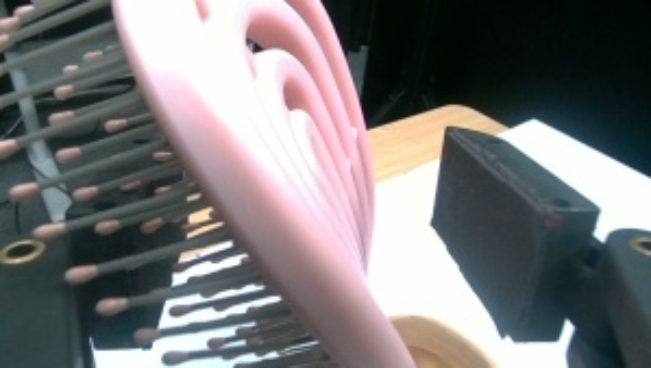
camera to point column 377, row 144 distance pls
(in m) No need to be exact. Roughly 0.49 m from the viewpoint.
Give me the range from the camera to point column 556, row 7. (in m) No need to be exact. About 1.15 m from the camera.
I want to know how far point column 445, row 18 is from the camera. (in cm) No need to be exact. 137 cm from the camera.
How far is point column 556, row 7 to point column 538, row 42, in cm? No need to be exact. Around 8 cm, point to point.
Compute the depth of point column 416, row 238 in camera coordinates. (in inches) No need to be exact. The camera is 14 in from point column 416, row 238.
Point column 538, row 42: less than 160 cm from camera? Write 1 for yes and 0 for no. 1
